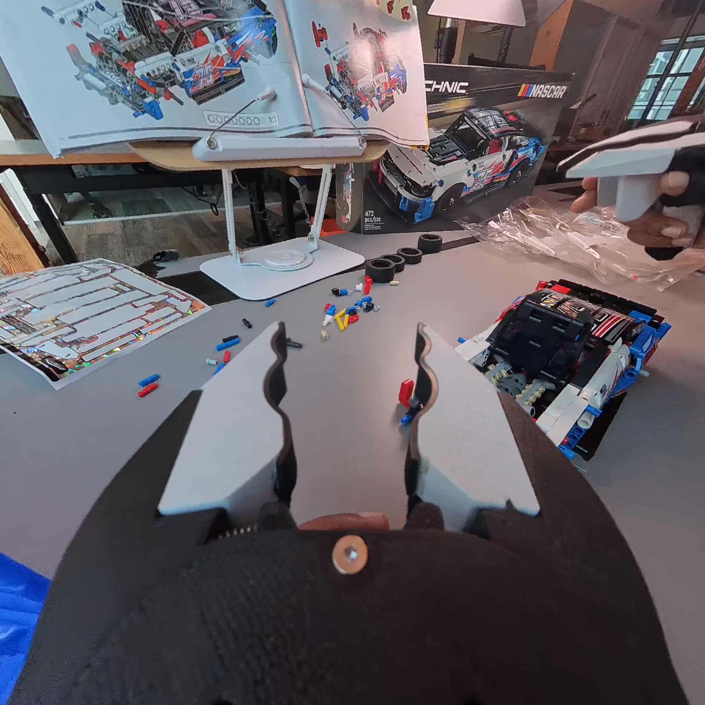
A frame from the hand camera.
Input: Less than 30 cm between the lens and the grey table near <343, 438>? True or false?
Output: true
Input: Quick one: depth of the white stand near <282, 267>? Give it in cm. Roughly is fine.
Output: about 45 cm
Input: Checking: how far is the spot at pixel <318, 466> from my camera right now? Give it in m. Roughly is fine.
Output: about 0.20 m
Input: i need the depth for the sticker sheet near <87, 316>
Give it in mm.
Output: about 304 mm
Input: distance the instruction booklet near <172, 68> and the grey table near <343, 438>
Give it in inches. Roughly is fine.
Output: about 15 in
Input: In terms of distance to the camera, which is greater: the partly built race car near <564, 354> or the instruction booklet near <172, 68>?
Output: the instruction booklet
